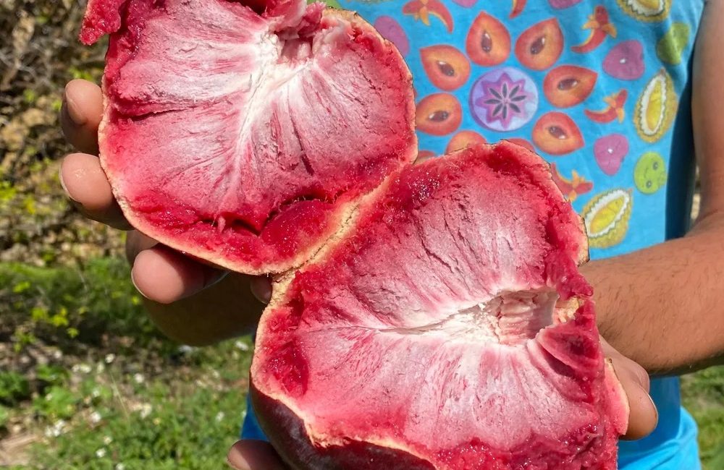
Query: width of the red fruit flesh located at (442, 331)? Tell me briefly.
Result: Something like 0.155 m.
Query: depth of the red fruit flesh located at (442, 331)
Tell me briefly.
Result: The camera is 0.467 m from the red fruit flesh located at (442, 331).
